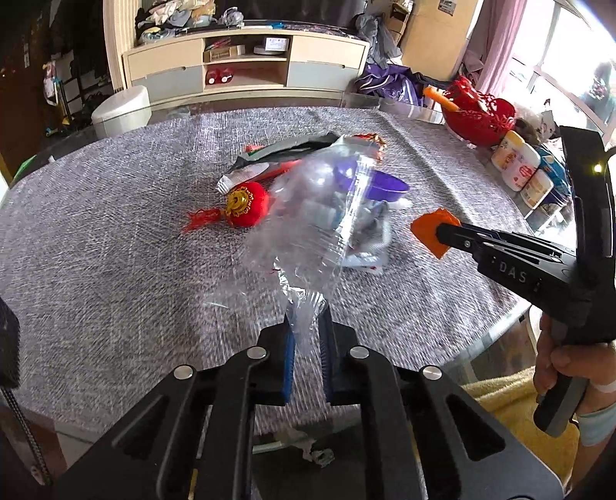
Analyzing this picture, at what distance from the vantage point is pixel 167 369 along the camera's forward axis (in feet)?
0.40

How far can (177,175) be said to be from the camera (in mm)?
222

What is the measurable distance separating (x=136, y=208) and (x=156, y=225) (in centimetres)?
4.0

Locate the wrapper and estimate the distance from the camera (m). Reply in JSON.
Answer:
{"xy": [424, 225], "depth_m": 0.187}

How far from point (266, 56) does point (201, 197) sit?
1.41m

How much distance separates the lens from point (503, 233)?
6.06 inches

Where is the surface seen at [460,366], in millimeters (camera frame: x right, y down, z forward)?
(129, 101, 152)

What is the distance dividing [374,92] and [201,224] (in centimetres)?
154.2

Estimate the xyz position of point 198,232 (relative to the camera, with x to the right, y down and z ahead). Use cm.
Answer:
(-9.3, -1.3, 18.5)

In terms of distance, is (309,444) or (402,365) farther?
(402,365)

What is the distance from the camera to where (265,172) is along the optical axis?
7.25 inches

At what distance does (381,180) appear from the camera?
0.23 metres

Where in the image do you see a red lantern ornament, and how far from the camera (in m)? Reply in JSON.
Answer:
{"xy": [246, 204], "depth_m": 0.177}

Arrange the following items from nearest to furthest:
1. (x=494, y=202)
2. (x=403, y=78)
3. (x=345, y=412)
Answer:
(x=345, y=412) → (x=494, y=202) → (x=403, y=78)

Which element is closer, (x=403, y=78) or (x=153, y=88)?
(x=153, y=88)

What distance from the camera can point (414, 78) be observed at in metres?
1.24

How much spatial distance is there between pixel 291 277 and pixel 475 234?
0.455ft

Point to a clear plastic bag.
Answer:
(320, 215)

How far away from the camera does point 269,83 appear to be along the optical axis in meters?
1.20

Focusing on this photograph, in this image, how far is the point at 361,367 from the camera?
0.07m
